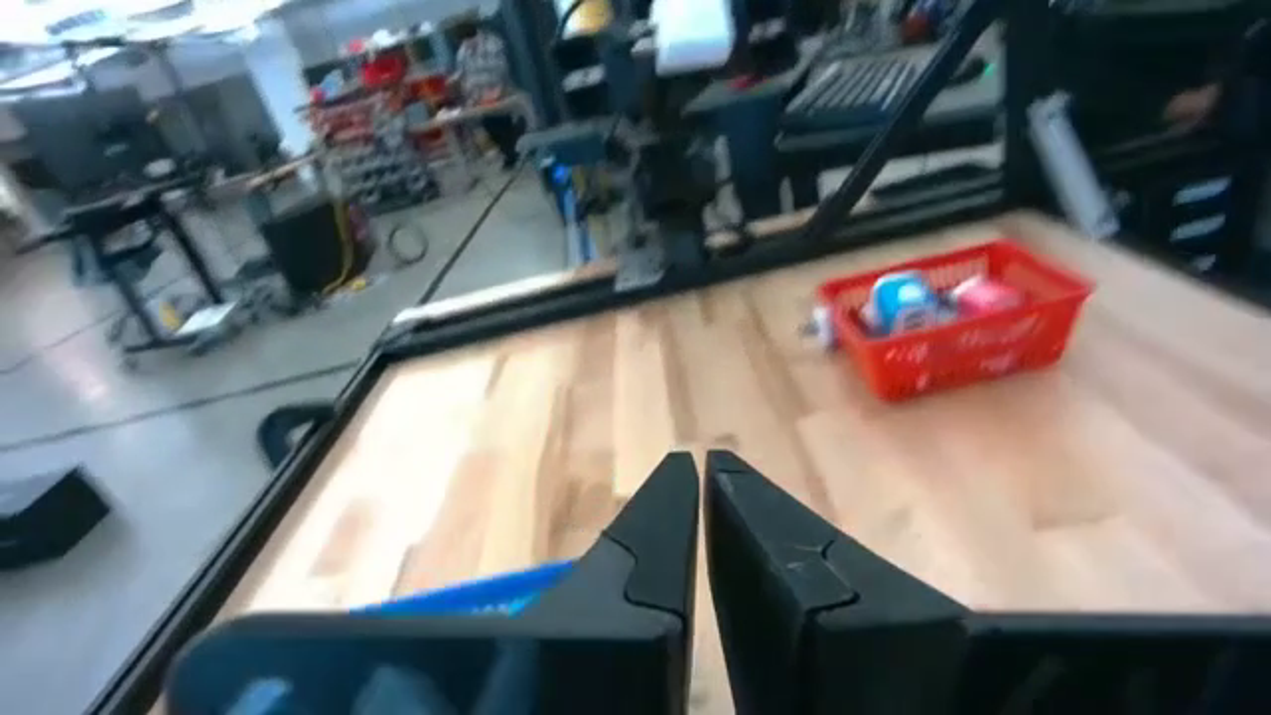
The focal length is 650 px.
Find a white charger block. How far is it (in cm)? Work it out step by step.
Location: (696, 30)
Endpoints: (656, 37), (733, 37)
Size in the image = 733 - 656 = 77 px
Actual size: about 5.0 cm
Distance = focal length * actual size / size in the image = 650 * 5.0 / 77 = 42.2 cm
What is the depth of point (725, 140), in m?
0.959
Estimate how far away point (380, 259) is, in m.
4.559
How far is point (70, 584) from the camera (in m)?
2.001
